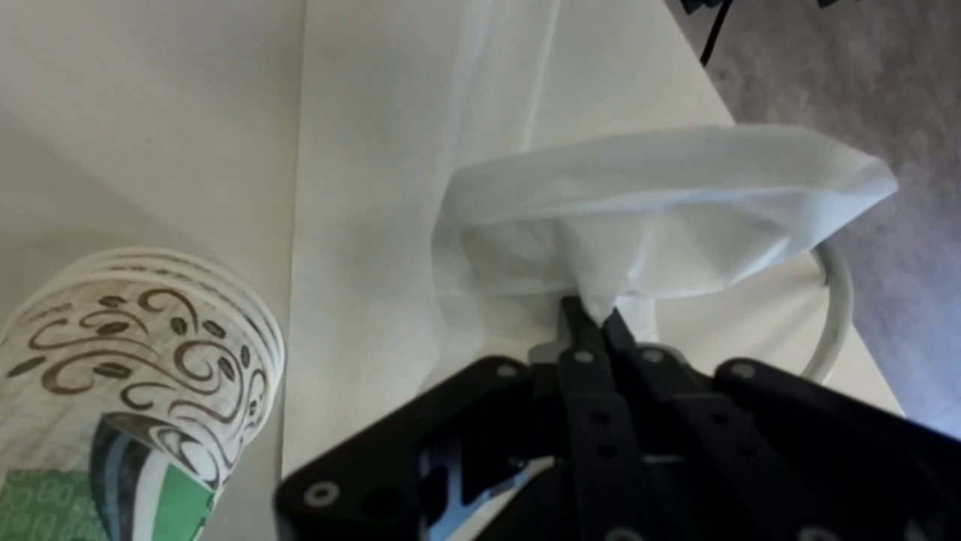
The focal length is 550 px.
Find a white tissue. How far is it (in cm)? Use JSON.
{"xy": [639, 219], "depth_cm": 15.5}
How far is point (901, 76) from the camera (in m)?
1.228
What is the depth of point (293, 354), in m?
0.235
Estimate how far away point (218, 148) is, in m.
0.193
